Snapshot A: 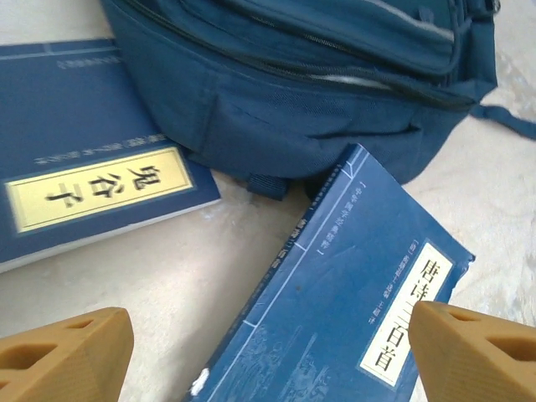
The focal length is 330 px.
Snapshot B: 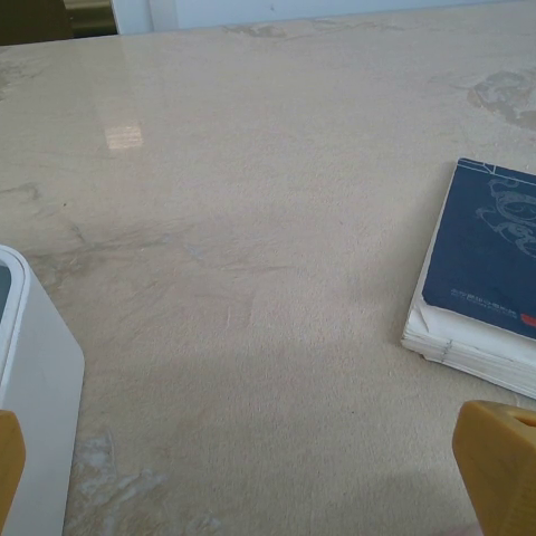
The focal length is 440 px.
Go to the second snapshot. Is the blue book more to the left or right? Right
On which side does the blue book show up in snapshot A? Left
